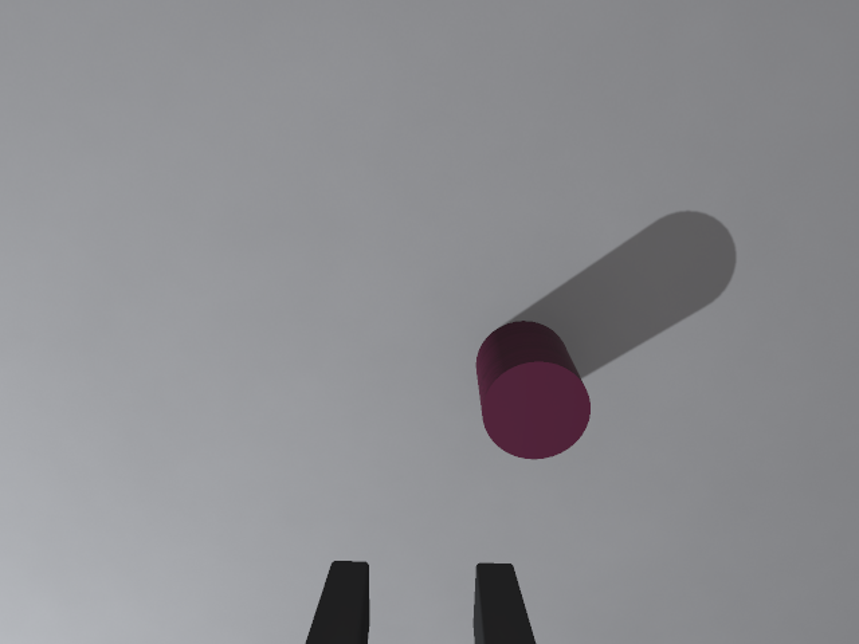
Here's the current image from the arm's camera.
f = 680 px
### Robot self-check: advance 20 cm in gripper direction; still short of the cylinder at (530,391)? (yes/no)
No

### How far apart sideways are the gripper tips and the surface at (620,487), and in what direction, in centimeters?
From here, 7 cm to the right.

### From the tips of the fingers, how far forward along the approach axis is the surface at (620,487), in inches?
6 in in the pointing direction.

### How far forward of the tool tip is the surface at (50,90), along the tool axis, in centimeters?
I'd say 15 cm.

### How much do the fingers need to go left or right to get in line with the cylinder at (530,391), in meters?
0.03 m to the right, more or less.

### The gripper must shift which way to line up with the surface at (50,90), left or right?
Left for the surface at (50,90).

